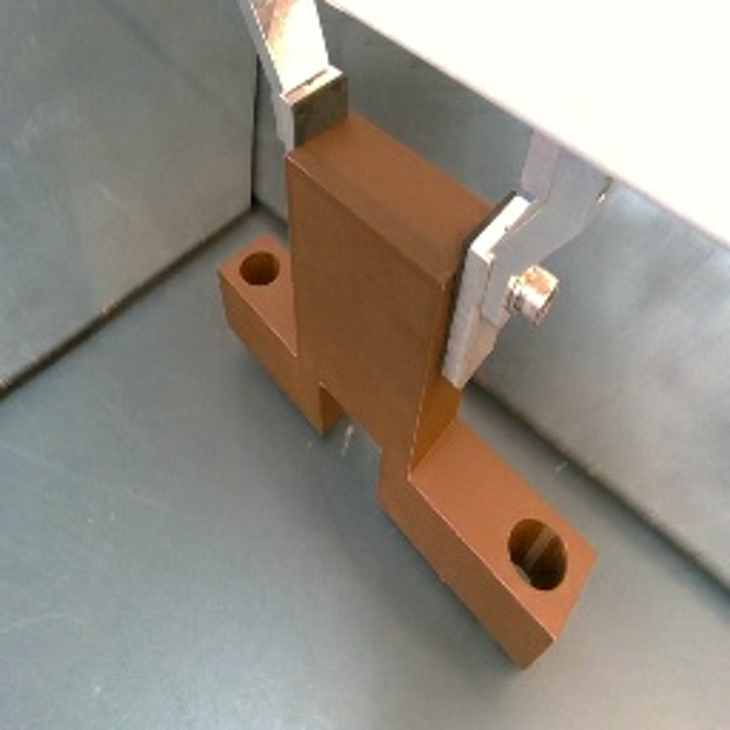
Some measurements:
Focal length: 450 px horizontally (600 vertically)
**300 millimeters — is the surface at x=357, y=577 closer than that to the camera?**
Yep.

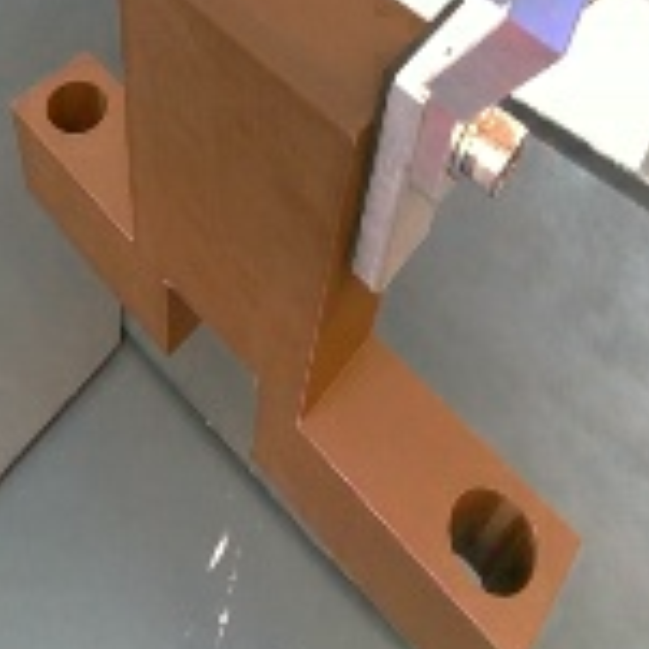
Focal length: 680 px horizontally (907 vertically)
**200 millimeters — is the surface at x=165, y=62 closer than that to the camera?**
Yep.

